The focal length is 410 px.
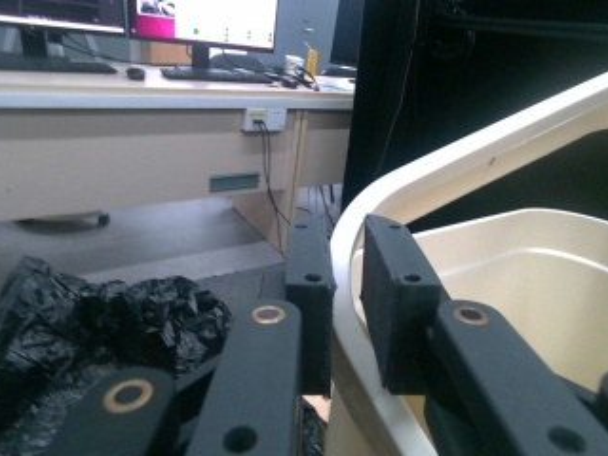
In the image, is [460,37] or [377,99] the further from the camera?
[377,99]

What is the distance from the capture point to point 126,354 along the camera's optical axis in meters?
0.286

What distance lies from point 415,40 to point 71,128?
1099 millimetres

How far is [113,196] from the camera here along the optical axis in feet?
4.551

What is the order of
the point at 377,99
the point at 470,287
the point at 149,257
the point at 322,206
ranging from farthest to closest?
the point at 322,206 → the point at 149,257 → the point at 377,99 → the point at 470,287

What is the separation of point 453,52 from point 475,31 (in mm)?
94

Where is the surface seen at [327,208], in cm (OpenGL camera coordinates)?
(12.7, 10.7, -221.5)

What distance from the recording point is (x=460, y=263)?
0.196m

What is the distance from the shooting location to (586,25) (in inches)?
39.21

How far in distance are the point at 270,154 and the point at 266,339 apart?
1.589 metres

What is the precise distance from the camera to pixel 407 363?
0.080 m

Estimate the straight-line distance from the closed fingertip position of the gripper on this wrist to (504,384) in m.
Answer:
0.063

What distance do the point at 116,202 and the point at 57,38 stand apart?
779mm

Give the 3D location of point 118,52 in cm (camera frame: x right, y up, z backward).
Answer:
(-81.7, 77.5, -180.4)

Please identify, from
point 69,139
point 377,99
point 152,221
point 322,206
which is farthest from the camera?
point 322,206

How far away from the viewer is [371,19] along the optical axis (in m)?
1.312

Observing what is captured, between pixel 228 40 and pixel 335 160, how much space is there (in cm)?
65.9

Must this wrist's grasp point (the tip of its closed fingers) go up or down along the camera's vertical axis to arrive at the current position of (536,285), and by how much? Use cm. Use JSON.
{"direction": "down", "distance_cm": 2.4}

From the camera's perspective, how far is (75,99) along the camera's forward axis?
1.180m

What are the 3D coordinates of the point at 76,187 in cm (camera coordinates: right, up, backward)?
(-72.8, 13.1, -131.2)

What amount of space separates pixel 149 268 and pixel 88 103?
0.693 m

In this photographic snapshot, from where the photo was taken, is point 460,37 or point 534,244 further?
point 460,37

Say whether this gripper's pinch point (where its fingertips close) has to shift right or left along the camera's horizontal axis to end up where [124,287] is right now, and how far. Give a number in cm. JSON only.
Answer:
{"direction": "left", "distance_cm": 13.4}

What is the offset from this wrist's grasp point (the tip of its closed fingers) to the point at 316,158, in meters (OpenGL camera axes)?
(0.043, 0.299, -1.627)

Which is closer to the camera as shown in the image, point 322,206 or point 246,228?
point 246,228

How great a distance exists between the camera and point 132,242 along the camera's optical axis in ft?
5.941

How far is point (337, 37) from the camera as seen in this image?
215.8 centimetres
